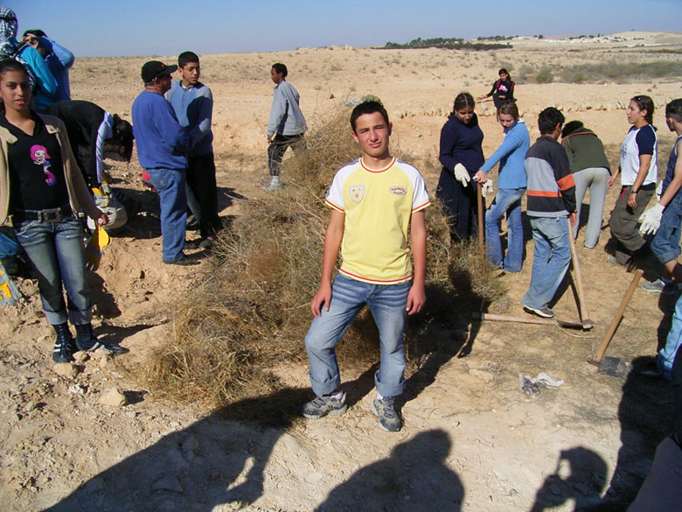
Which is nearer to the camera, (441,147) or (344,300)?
(344,300)

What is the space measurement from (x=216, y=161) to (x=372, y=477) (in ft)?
25.4

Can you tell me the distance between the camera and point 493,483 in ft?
8.69

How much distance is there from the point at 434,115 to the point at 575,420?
9.32m

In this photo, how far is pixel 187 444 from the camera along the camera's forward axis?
2703 millimetres

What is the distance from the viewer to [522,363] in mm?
3799

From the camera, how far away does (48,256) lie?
311cm

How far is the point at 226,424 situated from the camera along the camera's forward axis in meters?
2.93

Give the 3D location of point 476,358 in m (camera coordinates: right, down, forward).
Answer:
(1.04, 0.78, 3.90)

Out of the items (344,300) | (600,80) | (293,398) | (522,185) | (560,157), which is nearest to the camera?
(344,300)

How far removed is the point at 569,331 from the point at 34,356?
4044 mm

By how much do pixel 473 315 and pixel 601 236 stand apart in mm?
2903

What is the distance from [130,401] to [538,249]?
3.38 metres

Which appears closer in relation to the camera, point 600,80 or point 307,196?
point 307,196

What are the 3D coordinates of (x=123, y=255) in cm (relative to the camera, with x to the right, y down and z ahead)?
(-208, -1, 489)

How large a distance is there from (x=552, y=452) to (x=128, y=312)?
3.46 meters

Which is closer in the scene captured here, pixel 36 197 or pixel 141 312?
pixel 36 197

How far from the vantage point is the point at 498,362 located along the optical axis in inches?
150

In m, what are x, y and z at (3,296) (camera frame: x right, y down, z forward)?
(-2.44, 0.29, 3.70)

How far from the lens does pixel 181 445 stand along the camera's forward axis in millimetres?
2715

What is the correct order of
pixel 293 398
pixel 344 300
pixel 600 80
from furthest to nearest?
pixel 600 80
pixel 293 398
pixel 344 300

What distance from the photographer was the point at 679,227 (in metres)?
4.13

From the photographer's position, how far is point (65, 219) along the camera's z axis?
3.13 meters
